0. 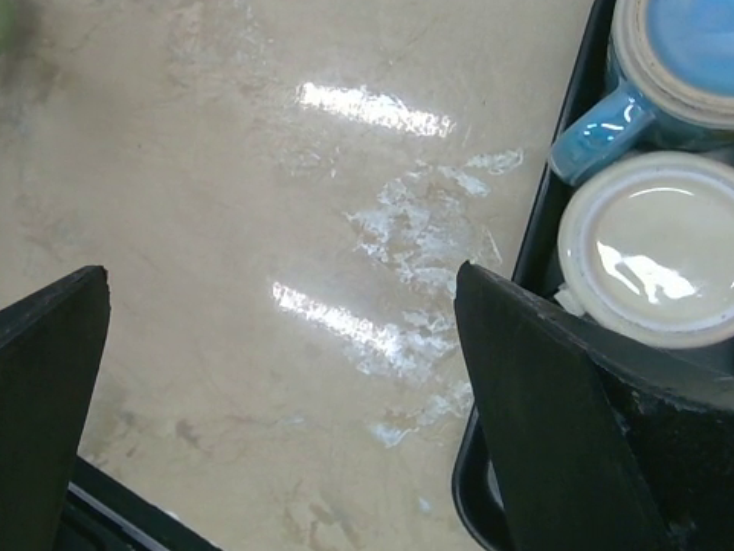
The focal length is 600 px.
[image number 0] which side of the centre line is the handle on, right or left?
right

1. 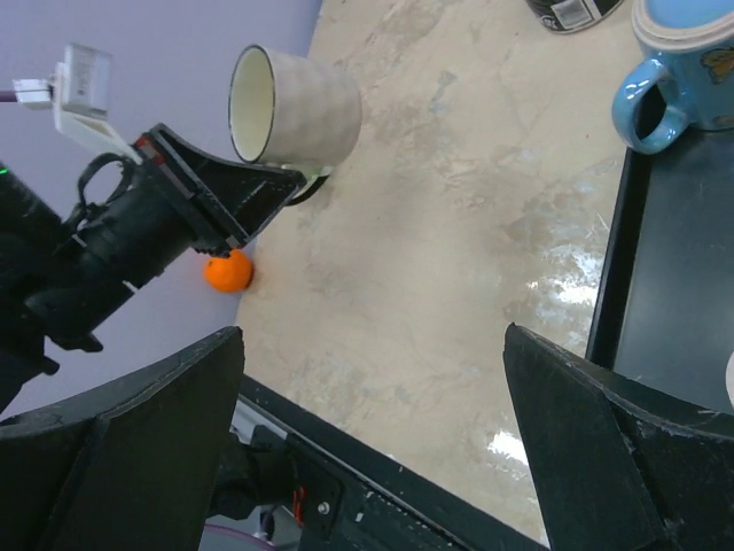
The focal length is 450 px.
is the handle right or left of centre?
right

